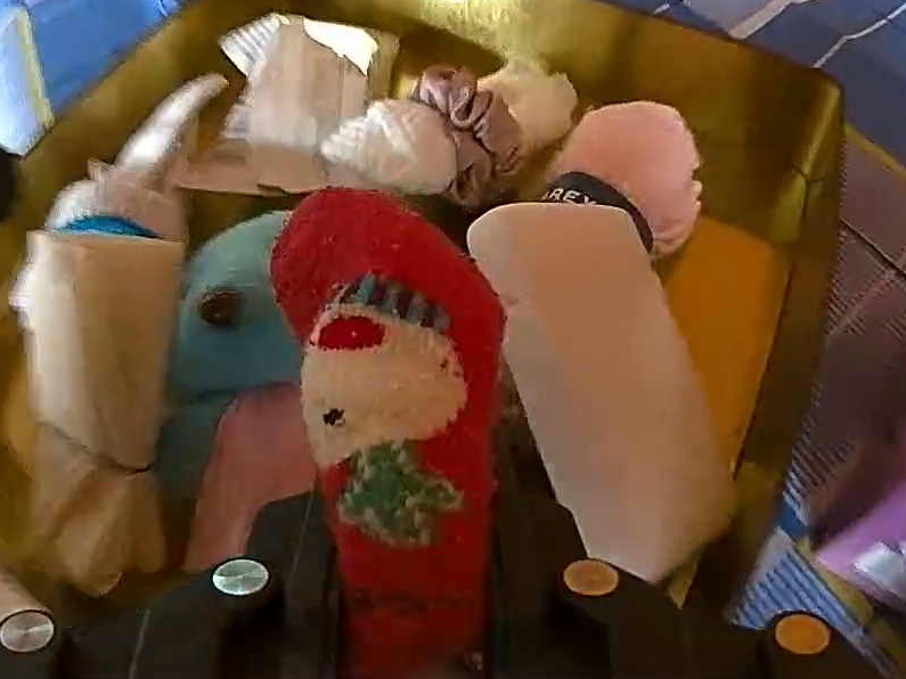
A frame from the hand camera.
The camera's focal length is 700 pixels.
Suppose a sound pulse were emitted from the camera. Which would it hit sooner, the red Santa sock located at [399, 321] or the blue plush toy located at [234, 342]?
the red Santa sock
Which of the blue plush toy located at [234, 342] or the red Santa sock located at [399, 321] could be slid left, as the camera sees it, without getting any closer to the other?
the blue plush toy
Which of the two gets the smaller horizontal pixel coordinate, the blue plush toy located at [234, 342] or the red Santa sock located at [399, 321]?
the blue plush toy
